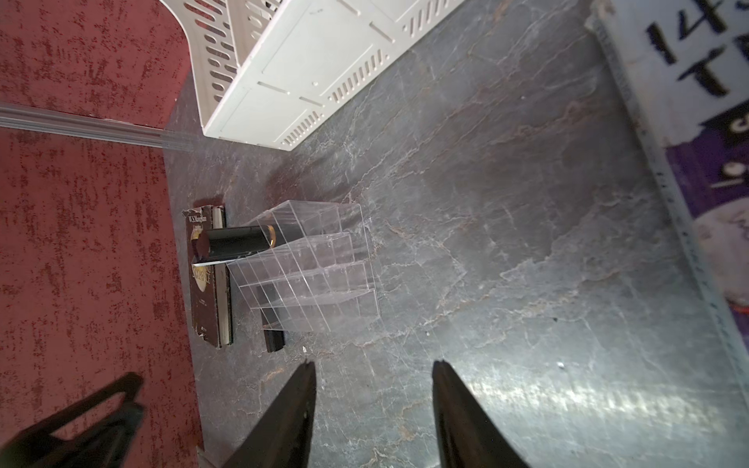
1. Would cropping away the right half of the photo leave the dark book in it?
yes
2. For someone facing the lens head-on, which arm, right or left, could reach the dark book without crossing their body?
right
